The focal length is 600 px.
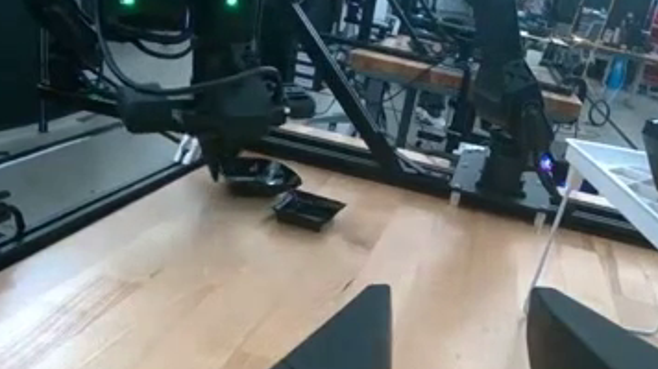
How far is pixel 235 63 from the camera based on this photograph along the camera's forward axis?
564mm

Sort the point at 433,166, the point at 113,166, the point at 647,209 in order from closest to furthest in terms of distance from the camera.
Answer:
the point at 647,209 < the point at 113,166 < the point at 433,166

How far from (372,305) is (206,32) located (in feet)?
1.634

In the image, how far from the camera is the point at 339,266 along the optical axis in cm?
53.4

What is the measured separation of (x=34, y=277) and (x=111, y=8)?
0.737 feet

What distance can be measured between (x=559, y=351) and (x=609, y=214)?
2.355ft

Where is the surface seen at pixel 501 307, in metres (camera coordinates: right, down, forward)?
(0.151, 0.107, 0.505)

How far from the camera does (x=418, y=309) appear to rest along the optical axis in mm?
481

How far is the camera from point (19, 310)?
40.9cm

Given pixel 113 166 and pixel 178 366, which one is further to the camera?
pixel 113 166

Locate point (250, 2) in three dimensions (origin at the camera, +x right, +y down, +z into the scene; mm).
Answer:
(-67, -159, 551)

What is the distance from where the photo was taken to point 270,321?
43.4 centimetres

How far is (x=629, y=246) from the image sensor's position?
692 millimetres

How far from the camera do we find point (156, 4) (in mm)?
533

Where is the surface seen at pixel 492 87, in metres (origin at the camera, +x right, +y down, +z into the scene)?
(0.187, -0.110, 0.675)

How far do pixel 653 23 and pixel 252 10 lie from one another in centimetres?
385.9

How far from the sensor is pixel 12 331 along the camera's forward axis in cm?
38.6

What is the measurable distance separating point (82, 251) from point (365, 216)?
282mm

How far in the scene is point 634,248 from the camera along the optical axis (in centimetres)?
68.9

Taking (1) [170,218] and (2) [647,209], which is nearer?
(2) [647,209]

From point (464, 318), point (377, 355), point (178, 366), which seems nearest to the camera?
point (377, 355)

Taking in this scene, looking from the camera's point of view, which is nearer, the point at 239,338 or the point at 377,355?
the point at 377,355

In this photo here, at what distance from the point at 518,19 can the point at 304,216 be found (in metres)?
0.313
